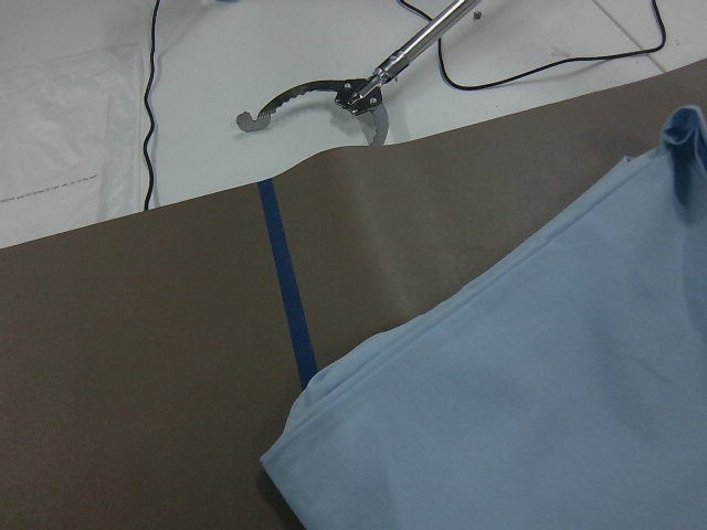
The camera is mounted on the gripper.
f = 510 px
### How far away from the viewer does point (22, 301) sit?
0.311 meters

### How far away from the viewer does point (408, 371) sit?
0.253 meters

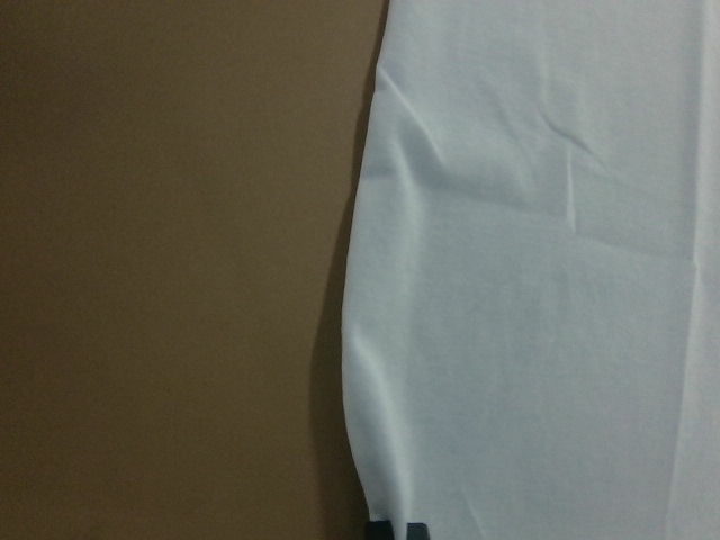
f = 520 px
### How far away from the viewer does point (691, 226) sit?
0.212 meters

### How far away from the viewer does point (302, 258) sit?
0.165 meters

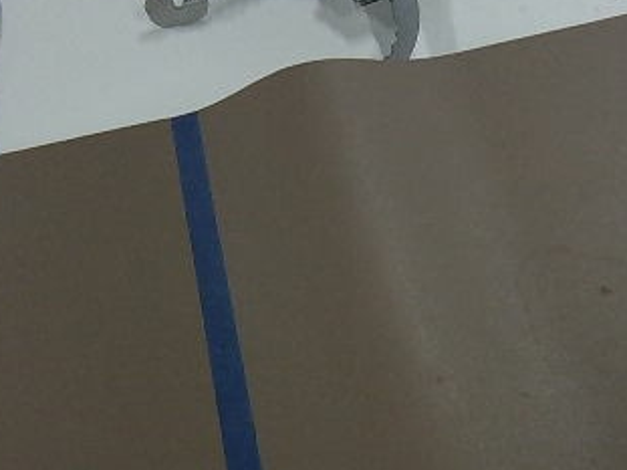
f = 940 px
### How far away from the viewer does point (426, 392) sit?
0.278 meters

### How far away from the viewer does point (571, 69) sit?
0.348 meters

